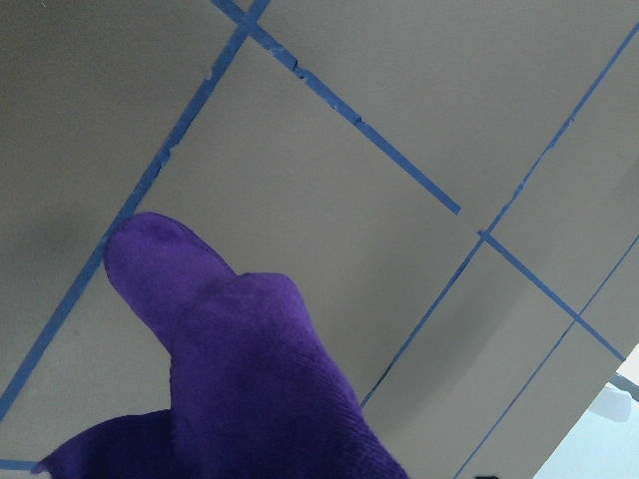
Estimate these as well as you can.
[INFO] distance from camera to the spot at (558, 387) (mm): 966
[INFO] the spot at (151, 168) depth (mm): 335
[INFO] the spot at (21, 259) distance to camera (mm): 318
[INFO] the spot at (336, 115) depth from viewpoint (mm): 395
